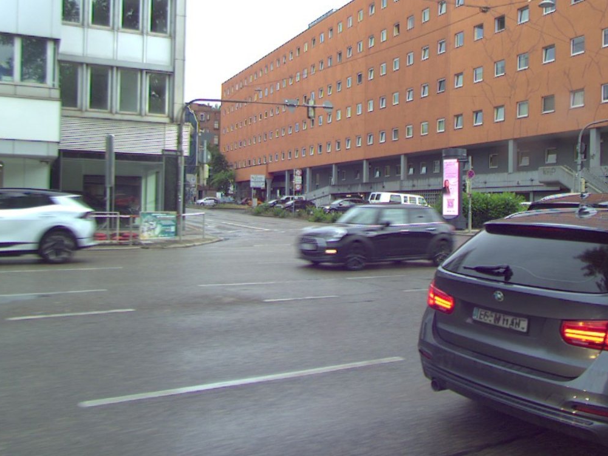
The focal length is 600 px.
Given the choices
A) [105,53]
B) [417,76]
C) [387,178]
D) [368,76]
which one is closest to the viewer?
[105,53]

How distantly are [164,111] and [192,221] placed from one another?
10.3m

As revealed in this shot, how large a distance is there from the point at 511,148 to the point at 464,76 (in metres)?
9.20

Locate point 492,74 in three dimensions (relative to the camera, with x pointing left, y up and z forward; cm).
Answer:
(-1721, 1348, 5434)

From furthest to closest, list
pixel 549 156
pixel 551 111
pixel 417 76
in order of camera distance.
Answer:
pixel 417 76 → pixel 549 156 → pixel 551 111

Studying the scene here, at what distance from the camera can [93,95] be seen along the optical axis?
30885 millimetres

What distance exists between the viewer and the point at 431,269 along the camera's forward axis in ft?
10.5

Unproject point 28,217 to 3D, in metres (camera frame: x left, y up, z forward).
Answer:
(5.99, 0.23, 12.88)

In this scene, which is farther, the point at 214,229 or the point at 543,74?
the point at 543,74

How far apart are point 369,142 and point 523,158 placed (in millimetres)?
22381

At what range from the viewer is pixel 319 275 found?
10.9 meters

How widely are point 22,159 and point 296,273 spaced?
17010 millimetres

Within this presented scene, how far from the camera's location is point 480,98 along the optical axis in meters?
55.9

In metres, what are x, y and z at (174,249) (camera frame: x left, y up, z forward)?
(3.67, -0.57, 16.81)

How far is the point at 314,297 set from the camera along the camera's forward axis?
28.4ft

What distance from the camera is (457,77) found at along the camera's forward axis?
59400 millimetres

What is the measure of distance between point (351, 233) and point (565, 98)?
1573 inches

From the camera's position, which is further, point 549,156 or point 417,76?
point 417,76

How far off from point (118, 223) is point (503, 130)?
45.8m

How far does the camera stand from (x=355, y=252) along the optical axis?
13.7 meters

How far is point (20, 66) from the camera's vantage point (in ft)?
68.3

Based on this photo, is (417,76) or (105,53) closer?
(105,53)

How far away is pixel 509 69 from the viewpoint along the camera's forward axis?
173ft
